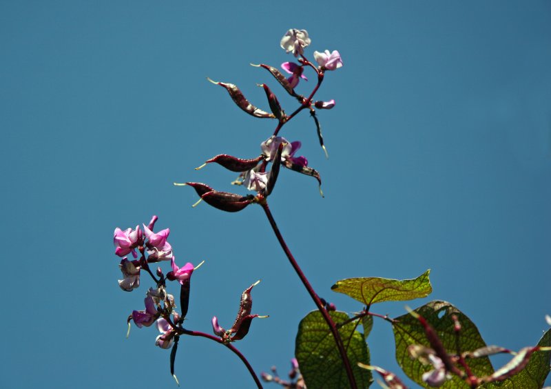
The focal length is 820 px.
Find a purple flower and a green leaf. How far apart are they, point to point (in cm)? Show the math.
Purple flower: at (158, 245), depth ~ 60.5 cm
Green leaf: at (384, 289), depth ~ 62.3 cm
Offset across the image ~ 17.3 cm
Depth offset = 62.3 - 60.5 = 1.8 cm
Straight-line distance = sqrt(offset across the image**2 + depth offset**2) = sqrt(17.3**2 + 1.8**2) = 17.4 cm
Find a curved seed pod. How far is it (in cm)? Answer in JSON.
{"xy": [242, 101], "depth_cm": 60.6}
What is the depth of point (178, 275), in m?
0.615
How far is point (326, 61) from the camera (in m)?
0.632
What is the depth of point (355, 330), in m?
0.622
